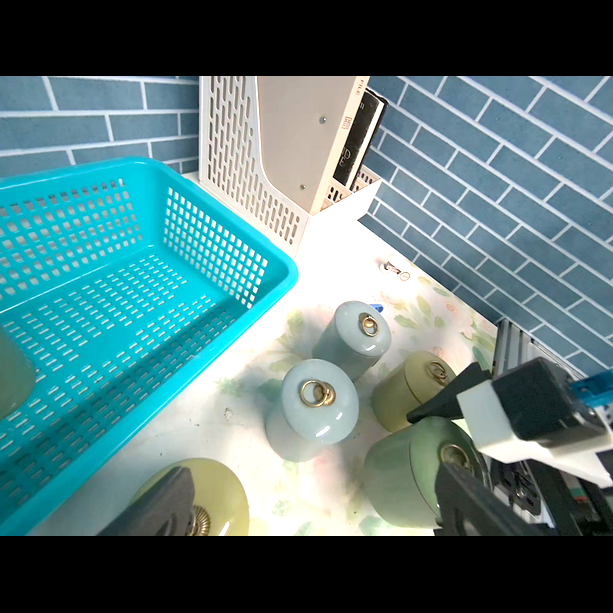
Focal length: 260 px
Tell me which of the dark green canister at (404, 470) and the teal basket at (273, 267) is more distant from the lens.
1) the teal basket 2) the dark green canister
1)
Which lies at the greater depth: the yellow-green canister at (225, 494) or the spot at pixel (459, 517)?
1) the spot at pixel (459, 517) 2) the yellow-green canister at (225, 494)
2)
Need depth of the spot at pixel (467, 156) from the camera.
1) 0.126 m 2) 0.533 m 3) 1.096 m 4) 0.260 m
2)
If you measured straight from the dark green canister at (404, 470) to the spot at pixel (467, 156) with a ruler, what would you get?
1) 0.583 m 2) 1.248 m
1)
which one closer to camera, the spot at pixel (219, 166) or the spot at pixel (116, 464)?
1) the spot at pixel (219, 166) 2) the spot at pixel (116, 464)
2)
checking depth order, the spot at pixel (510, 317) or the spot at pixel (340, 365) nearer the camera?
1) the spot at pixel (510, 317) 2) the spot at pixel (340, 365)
2)
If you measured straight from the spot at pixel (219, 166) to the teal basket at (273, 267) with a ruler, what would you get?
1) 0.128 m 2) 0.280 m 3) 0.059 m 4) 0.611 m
2)
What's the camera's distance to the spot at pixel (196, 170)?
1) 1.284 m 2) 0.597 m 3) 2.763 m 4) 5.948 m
2)
